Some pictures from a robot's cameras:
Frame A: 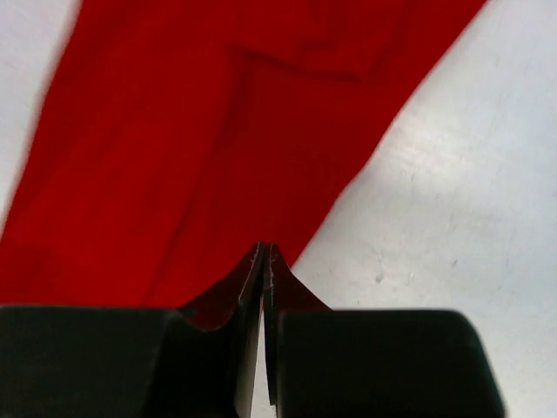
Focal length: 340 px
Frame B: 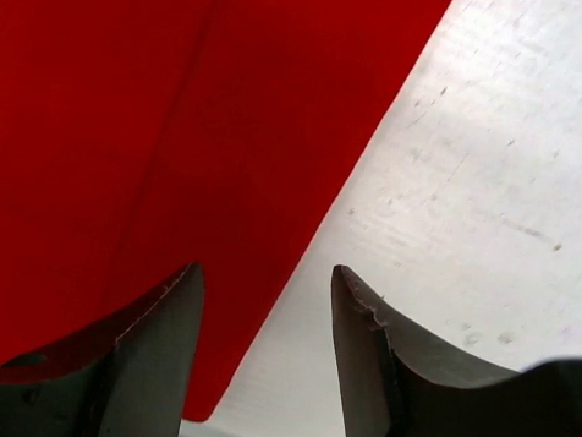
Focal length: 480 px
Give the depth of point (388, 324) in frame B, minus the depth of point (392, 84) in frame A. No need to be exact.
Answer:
-10 centimeters
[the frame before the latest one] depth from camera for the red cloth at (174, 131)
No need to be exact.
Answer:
about 22 centimeters
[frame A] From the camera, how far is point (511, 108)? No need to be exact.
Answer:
about 19 centimeters
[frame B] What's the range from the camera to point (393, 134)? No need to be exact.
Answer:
about 19 centimeters
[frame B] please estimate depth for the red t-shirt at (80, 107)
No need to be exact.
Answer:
about 18 centimeters
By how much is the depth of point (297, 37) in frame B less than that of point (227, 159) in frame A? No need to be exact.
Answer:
5 centimeters
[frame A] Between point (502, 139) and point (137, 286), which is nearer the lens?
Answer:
point (502, 139)
